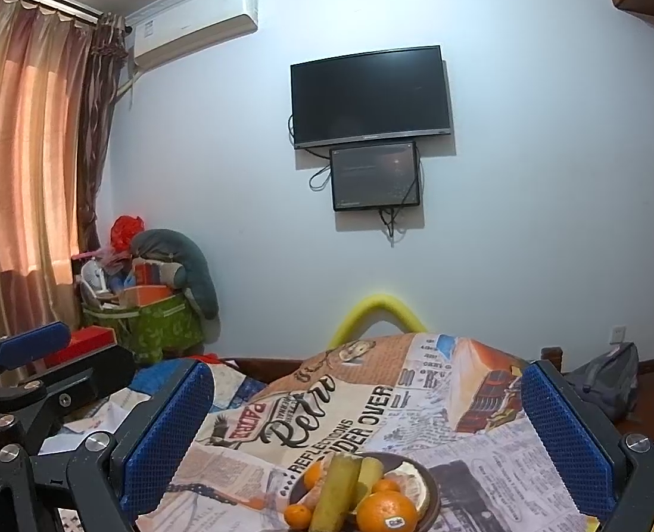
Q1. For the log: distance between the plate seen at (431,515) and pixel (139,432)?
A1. 40.8cm

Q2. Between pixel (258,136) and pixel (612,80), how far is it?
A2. 185.4cm

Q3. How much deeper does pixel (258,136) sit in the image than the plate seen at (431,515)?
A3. 143.0cm

